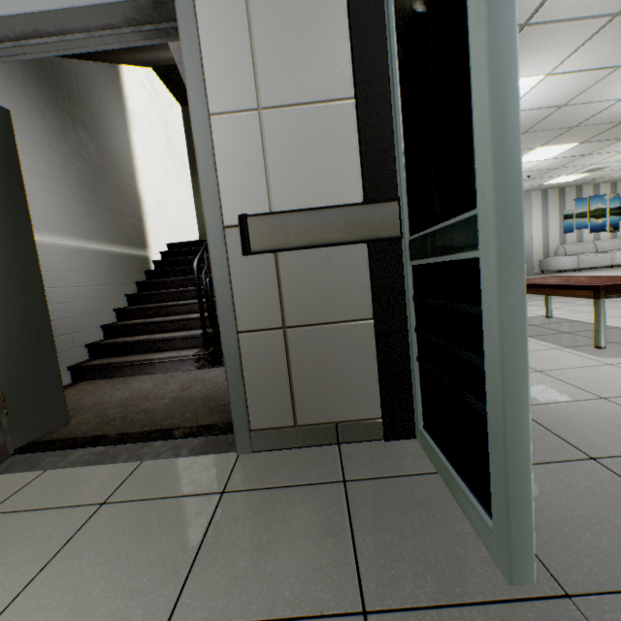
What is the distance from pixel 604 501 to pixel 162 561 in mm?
1450

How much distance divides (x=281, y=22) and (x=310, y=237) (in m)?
0.94

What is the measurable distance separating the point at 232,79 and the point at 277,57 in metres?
0.22

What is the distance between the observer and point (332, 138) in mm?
1412

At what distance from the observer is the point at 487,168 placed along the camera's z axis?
707 millimetres

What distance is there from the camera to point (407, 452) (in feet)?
4.65

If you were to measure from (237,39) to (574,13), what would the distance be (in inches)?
161

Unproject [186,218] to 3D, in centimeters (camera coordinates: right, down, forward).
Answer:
(-275, -204, 691)

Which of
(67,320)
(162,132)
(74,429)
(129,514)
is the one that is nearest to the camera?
(129,514)

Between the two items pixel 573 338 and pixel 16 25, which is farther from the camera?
pixel 573 338

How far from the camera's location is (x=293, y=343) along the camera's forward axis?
1.51 meters

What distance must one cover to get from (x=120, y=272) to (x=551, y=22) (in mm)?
5953

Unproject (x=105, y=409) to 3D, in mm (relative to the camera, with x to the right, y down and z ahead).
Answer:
(-1566, 759, 2369)

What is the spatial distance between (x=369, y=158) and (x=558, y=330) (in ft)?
10.5

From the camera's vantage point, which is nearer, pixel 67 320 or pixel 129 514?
pixel 129 514

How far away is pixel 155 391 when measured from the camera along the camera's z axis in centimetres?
269

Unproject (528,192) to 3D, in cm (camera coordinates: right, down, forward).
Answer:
(853, -462, 1216)

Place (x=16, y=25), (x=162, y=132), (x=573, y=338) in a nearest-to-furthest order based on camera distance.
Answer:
1. (x=16, y=25)
2. (x=573, y=338)
3. (x=162, y=132)

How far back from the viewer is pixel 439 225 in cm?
104

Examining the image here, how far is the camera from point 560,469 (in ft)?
3.95

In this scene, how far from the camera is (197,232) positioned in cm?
749

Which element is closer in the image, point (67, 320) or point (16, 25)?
point (16, 25)

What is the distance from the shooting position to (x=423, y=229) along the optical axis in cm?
122
